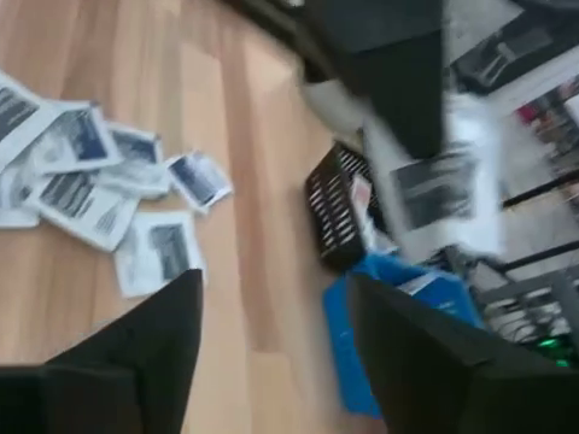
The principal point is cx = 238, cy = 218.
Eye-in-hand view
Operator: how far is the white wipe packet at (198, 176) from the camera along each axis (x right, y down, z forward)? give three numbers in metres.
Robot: -0.029, -0.030, 0.285
